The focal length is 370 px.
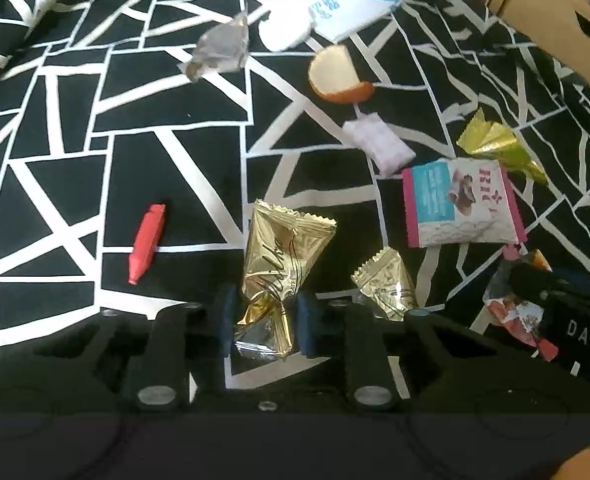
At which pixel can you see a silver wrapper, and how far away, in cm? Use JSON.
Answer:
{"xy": [221, 49], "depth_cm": 23.4}

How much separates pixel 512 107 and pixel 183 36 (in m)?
0.30

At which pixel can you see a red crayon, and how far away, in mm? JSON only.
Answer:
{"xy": [147, 241], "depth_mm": 186}

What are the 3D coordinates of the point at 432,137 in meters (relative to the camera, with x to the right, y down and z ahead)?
(0.100, -0.071, 0.246)

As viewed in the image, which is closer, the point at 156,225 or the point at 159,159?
the point at 156,225

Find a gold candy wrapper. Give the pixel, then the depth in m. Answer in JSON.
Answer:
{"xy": [285, 254], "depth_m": 0.156}

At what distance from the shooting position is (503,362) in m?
0.07

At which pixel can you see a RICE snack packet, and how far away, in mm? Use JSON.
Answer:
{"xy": [460, 202], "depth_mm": 207}

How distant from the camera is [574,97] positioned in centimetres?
30.2

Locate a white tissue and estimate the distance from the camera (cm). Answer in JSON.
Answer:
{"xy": [285, 29], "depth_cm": 25.0}

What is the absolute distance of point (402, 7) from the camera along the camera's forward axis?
0.31m

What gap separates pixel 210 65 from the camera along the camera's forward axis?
24.3cm

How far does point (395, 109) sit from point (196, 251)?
17.1 cm

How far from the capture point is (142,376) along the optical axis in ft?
0.21

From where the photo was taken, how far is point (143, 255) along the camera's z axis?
184 mm

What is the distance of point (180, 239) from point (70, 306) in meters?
0.07

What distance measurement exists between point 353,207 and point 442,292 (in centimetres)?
7.4

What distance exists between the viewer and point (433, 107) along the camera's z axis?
0.26 m

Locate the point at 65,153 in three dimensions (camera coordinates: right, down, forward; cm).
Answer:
(-15.2, -5.4, 20.5)

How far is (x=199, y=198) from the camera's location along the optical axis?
0.21m

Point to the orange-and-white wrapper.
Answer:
(511, 308)
